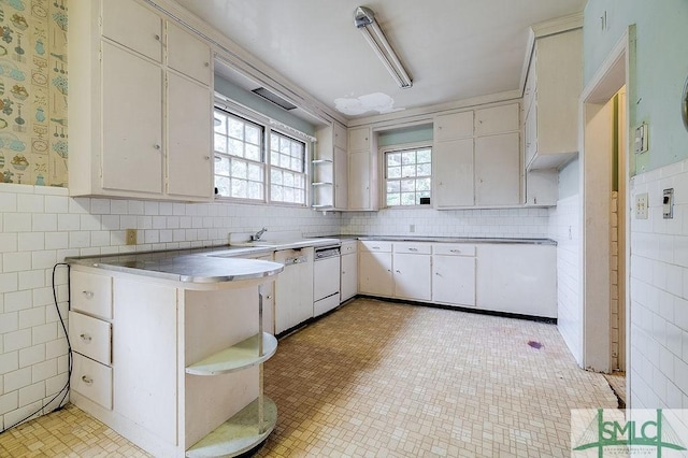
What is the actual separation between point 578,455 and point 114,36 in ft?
11.8

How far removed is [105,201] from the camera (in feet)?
7.13

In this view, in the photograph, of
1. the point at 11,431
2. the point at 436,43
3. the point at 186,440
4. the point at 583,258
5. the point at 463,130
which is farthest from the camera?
the point at 463,130

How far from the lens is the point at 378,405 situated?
1.92 metres

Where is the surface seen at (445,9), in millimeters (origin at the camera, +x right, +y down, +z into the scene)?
(811, -1756, 2400)

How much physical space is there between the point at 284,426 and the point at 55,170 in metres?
2.17

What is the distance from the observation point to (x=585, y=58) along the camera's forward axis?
2.44 metres

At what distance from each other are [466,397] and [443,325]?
1.45 m

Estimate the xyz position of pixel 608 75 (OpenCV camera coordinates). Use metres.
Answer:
(1.72, -0.99, 1.95)

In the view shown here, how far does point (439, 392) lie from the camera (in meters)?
2.06

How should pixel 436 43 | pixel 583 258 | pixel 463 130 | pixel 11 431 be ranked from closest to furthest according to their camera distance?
pixel 11 431, pixel 583 258, pixel 436 43, pixel 463 130

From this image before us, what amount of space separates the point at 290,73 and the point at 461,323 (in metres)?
3.49

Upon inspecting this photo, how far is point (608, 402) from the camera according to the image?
1.93 meters

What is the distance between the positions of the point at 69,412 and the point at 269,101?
11.2 ft

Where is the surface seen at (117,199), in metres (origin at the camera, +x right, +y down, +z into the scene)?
(-1.68, -0.22, 2.23)

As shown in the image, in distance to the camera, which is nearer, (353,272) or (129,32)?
(129,32)

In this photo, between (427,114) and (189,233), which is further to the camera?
(427,114)

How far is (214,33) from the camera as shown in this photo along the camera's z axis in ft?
8.60

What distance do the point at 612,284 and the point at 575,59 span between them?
187 cm

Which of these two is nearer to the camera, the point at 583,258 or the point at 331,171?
the point at 583,258

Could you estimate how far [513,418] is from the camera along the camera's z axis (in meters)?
1.79

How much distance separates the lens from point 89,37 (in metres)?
1.87

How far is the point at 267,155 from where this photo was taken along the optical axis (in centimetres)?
375
